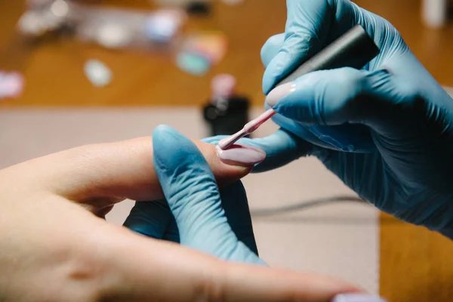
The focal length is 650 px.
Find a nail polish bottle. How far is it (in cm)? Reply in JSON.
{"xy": [226, 107], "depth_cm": 33.0}
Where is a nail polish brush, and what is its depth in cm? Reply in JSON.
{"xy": [324, 60], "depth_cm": 21.2}
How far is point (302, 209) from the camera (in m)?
0.30
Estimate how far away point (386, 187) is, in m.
0.25
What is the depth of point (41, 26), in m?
0.46
